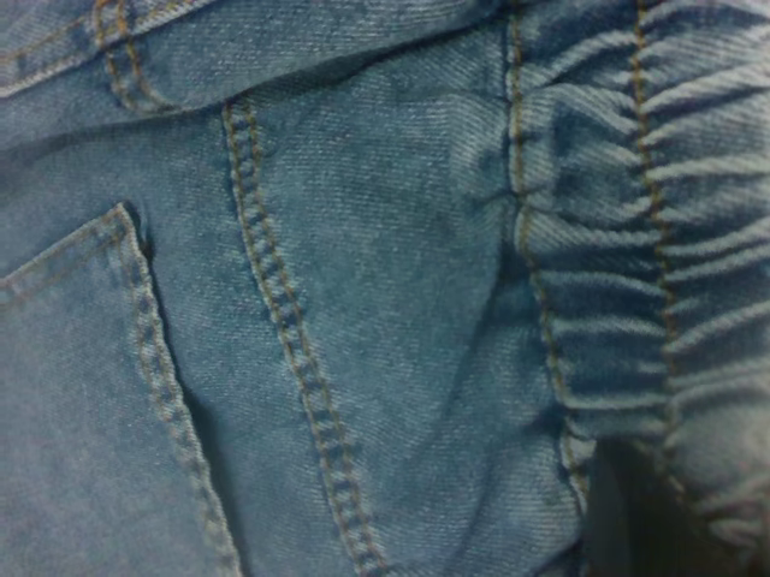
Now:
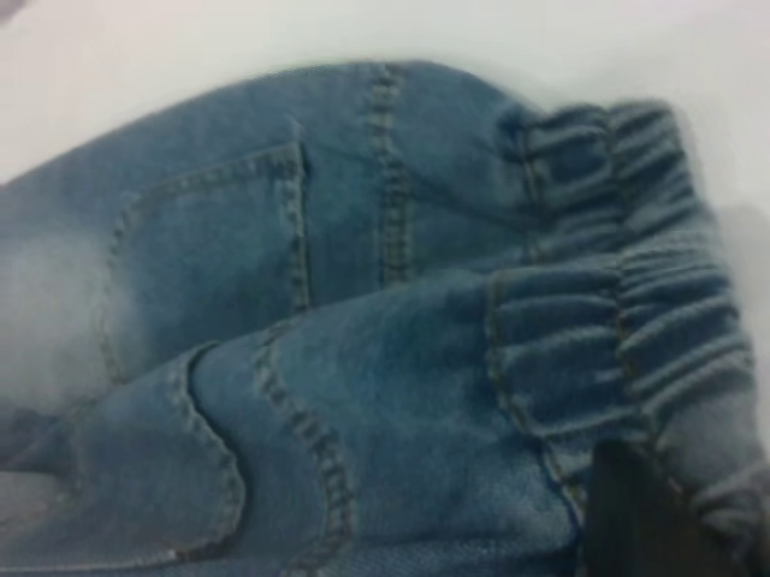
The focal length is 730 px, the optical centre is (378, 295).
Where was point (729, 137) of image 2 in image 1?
out of view
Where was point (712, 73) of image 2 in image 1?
out of view
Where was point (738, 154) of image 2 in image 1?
out of view
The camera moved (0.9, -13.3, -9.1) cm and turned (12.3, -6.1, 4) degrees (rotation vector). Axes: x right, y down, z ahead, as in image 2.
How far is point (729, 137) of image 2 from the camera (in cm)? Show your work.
Match in image 1: out of view, so can't triangulate
Depth by eye ≈ 19.1 cm
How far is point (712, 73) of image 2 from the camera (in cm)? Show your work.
Match in image 1: out of view, so can't triangulate
Depth by eye ≈ 19.3 cm
